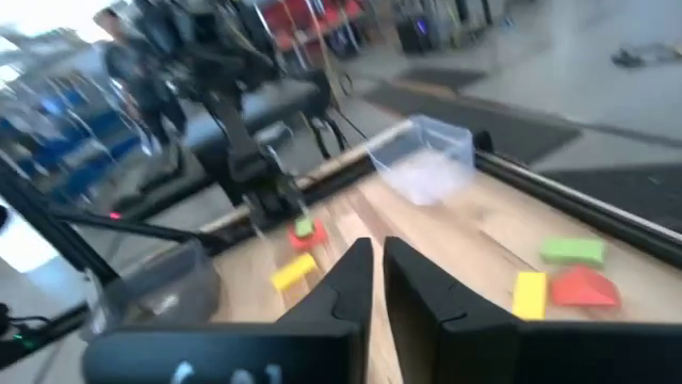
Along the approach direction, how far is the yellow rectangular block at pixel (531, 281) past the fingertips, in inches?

Around 9 in

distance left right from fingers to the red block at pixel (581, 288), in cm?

Right: 23 cm

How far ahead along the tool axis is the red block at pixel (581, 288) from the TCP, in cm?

Around 20 cm

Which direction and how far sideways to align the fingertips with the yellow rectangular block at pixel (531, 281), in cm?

Right: 20 cm

